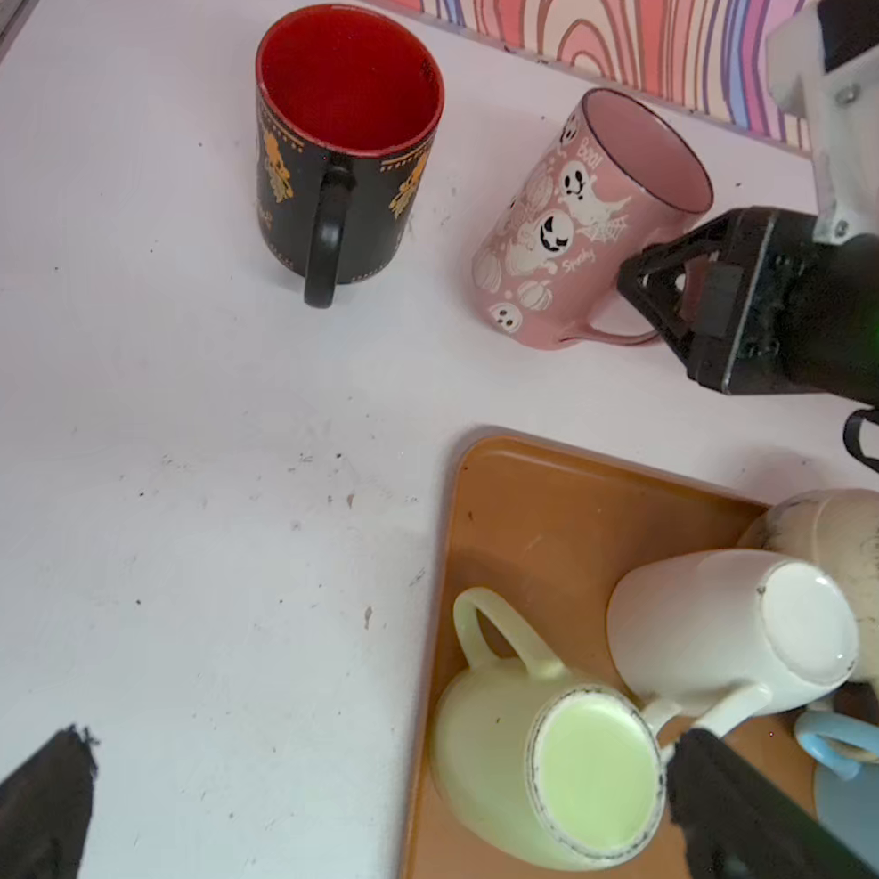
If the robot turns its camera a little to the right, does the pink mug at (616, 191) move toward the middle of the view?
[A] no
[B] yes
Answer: [B]
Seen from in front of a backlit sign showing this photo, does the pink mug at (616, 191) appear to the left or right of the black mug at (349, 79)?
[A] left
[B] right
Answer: [B]
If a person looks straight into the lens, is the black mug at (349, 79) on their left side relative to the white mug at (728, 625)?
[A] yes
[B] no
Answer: [B]
